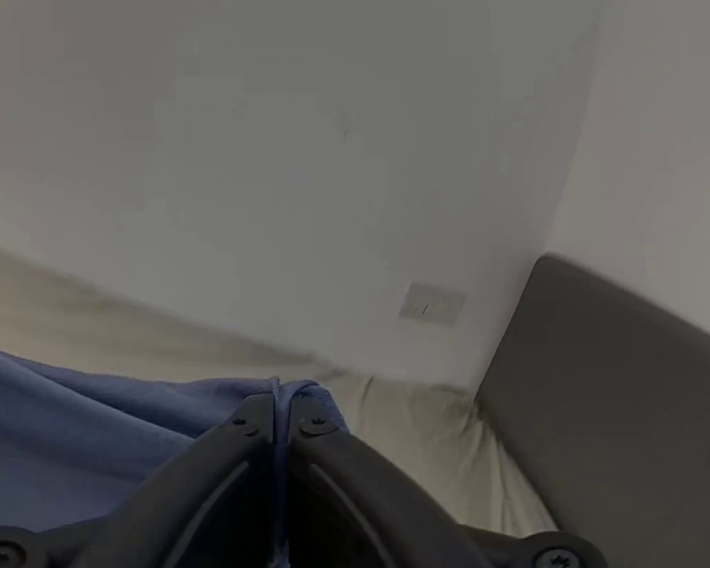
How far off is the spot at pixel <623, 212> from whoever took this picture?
Approx. 33.3 inches
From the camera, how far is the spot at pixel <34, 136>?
Approx. 31.9 inches
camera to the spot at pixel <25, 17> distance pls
Approx. 26.8 inches
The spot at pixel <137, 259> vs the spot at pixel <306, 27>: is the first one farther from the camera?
Yes
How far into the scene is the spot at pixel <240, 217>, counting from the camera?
Approx. 38.5 inches
